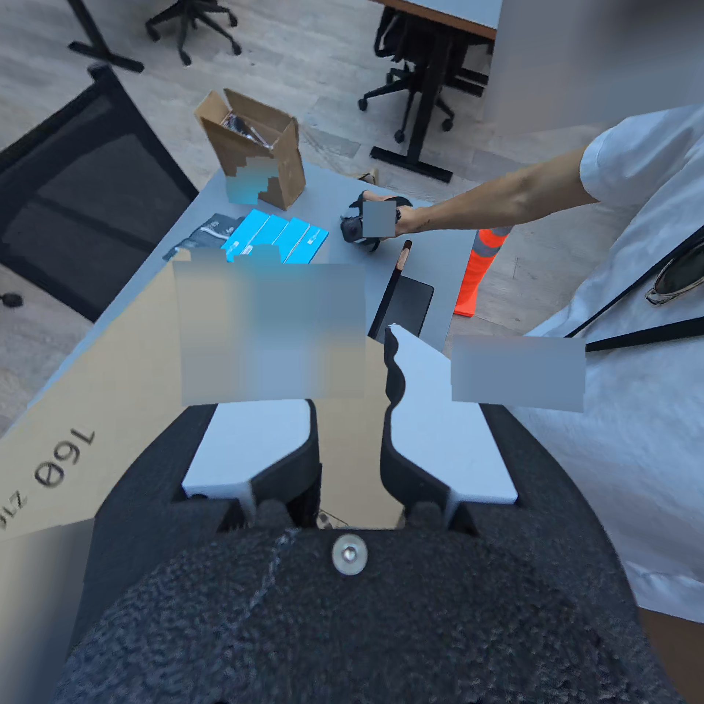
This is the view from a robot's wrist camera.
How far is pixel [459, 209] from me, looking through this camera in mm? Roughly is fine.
541 millimetres
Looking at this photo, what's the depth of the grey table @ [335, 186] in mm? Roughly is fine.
859 millimetres
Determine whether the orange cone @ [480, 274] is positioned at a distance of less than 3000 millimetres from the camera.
yep
